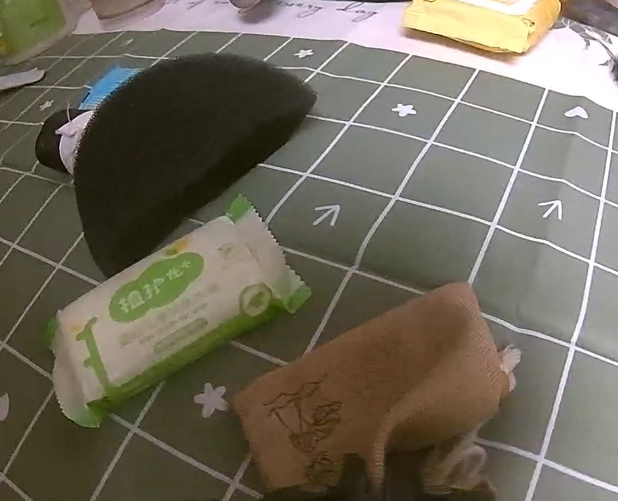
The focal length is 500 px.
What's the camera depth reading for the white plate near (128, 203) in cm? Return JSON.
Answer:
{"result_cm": null}
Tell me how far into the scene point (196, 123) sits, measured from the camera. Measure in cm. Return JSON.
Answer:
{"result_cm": 22.4}
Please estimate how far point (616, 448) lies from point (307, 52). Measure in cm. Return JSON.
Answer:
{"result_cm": 31.9}
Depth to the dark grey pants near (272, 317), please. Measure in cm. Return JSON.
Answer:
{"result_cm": null}
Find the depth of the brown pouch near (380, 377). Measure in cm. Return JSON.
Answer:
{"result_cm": 15.3}
